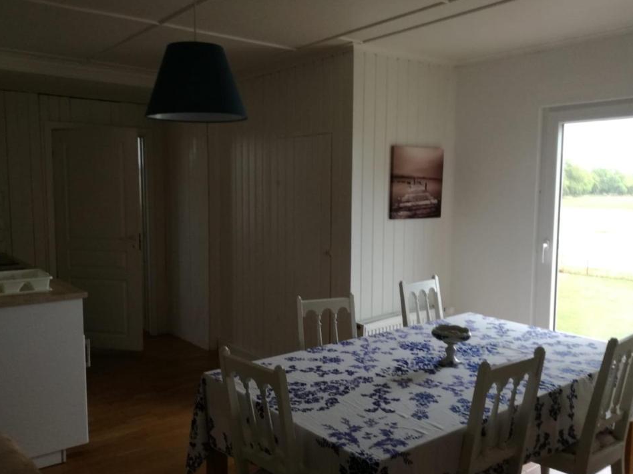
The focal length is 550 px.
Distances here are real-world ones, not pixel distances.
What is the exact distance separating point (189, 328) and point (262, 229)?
160 centimetres

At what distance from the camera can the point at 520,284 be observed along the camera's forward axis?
151 inches

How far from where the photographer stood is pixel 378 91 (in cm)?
366

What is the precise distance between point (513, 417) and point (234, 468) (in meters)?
1.68

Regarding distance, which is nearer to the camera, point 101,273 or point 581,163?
point 581,163

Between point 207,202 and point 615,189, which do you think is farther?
point 207,202

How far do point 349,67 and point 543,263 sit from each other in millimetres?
1829

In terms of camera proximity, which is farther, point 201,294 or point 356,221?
point 201,294

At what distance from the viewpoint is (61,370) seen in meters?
2.93

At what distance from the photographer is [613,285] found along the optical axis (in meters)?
3.45

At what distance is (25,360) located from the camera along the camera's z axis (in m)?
2.81

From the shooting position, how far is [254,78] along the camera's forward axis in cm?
436

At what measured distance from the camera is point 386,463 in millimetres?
1532

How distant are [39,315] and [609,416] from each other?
2.68 m

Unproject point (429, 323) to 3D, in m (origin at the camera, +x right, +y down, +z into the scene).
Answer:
(0.62, 0.47, 3.05)

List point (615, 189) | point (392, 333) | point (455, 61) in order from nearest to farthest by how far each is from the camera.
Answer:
point (392, 333) → point (615, 189) → point (455, 61)

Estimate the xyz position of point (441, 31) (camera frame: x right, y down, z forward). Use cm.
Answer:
(72, -119, 322)

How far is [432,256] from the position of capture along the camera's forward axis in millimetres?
4183

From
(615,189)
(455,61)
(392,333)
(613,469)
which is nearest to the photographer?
(613,469)

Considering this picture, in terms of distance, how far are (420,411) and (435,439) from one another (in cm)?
21

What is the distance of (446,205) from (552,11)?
1642mm

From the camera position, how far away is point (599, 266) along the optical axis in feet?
11.5

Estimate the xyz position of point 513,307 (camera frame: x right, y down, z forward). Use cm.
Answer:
(138, 49, 390)
